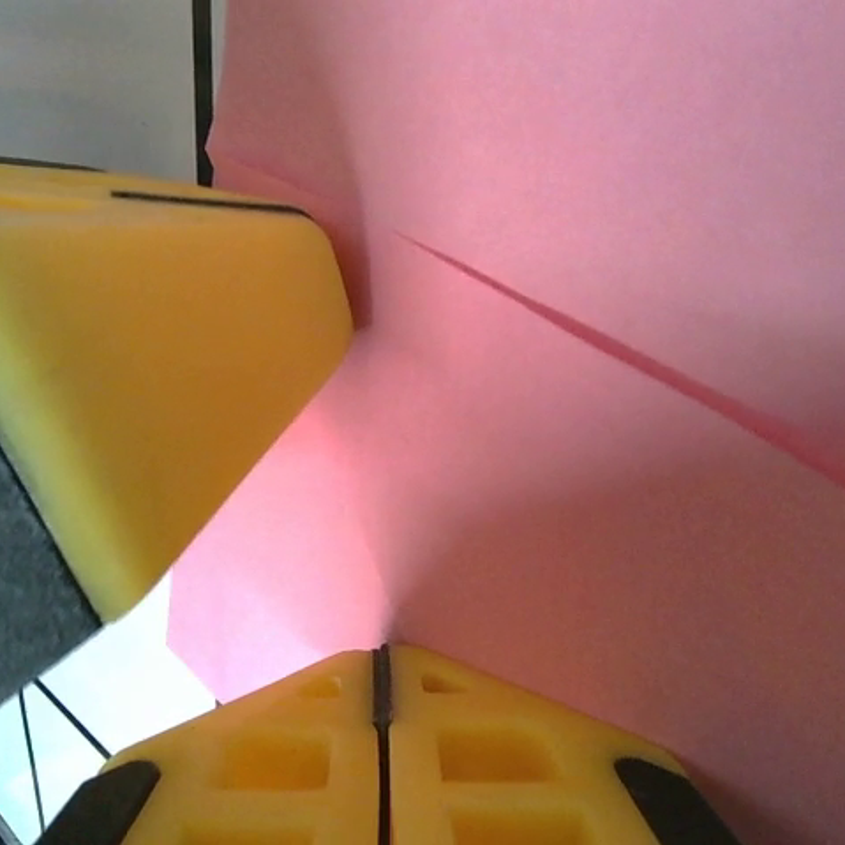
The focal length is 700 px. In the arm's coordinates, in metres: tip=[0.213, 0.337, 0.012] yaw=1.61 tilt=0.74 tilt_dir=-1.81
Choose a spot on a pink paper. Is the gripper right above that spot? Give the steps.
Pink paper: at (595, 466)
Where the gripper would land: (395, 680)
Gap right in the picture ≈ 0.026 m
Gap up in the picture ≈ 0.037 m
Picture right, in the arm's axes = (cos(yaw), sin(yaw)) = (cos(1.61), sin(1.61)) = (-0.039, 0.999)
Picture up, in the arm's axes = (-sin(yaw), cos(yaw)) = (-0.999, -0.039)
Move = gap right * picture right + gap up * picture up = 0.026 * (-0.039, 0.999) + 0.037 * (-0.999, -0.039) = (-0.038, 0.025) m
Target = tip + move = (0.213, 0.337) + (-0.038, 0.025) = (0.175, 0.362) m
Length of the move = sqrt((-0.038)^2 + 0.025^2) = 0.045 m
Lined up (within 0.02 m)? 0.045 >= 0.02, so no
